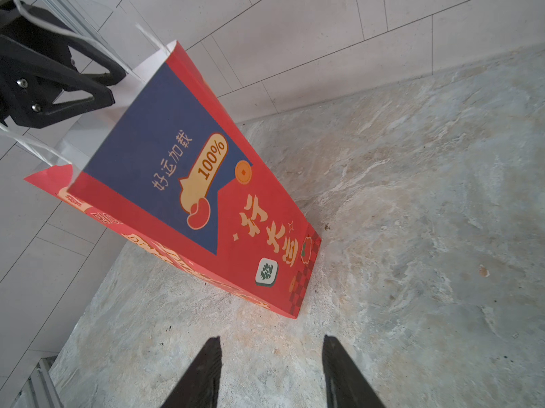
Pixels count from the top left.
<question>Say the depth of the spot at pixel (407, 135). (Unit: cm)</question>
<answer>~35.6 centimeters</answer>
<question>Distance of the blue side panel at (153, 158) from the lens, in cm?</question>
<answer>~14.8 centimeters</answer>
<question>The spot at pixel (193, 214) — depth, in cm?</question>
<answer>~17.1 centimeters</answer>
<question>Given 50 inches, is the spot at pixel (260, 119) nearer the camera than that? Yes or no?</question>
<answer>yes</answer>
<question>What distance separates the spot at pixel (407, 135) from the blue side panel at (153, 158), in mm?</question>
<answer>~357 millimeters</answer>
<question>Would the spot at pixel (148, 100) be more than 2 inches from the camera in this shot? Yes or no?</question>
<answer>yes</answer>
